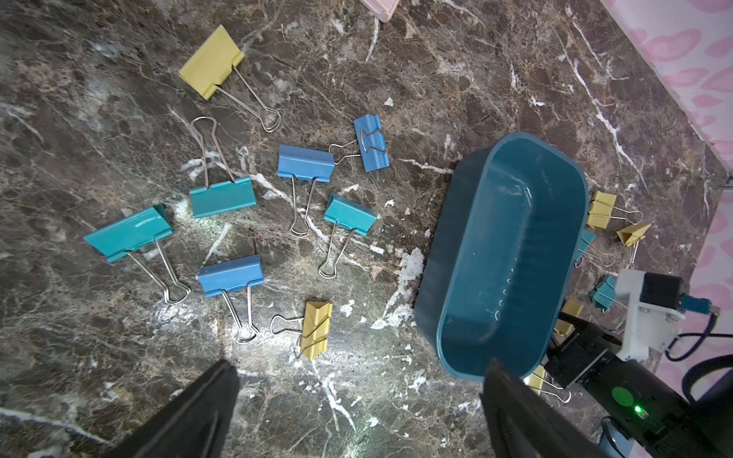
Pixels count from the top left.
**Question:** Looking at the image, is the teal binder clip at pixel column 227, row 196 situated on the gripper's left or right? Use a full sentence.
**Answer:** For alignment with the teal binder clip at pixel column 227, row 196, the direction of travel is left.

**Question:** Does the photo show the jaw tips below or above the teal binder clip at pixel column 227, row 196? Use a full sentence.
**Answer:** In the photo, the jaw tips are below the teal binder clip at pixel column 227, row 196.

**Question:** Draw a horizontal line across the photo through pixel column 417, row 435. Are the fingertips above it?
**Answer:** Yes.

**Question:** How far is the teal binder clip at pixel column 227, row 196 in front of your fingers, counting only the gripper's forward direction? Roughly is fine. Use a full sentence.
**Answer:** The remaining forward travel before the fingers are even with the teal binder clip at pixel column 227, row 196 is 15 centimeters.

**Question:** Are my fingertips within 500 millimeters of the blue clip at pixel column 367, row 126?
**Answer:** Yes.

